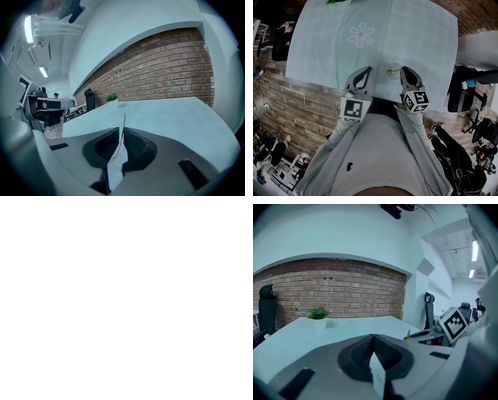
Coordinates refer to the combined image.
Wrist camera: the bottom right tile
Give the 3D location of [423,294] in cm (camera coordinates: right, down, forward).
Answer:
(78.3, -13.2, 87.6)

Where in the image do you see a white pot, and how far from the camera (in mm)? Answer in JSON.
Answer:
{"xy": [320, 323], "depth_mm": 338}

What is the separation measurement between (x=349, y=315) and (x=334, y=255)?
0.66 meters

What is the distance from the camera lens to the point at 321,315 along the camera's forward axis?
1.157 feet

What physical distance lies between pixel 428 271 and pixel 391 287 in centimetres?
72.8

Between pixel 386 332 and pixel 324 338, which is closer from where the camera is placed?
pixel 324 338

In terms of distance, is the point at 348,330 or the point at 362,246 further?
the point at 362,246

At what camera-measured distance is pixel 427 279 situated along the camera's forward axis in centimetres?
88.9

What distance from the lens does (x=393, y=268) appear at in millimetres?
750

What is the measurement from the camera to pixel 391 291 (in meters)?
0.87

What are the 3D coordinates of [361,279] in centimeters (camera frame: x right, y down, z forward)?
(-15.7, -26.3, 69.9)

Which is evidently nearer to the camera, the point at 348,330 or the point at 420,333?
the point at 420,333

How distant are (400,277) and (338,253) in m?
0.87

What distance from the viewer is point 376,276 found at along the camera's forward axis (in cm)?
76.6

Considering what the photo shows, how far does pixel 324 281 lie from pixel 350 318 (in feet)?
1.63

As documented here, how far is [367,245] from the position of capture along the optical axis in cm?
54.4

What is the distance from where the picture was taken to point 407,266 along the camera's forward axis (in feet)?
2.54

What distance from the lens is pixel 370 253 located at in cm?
56.8
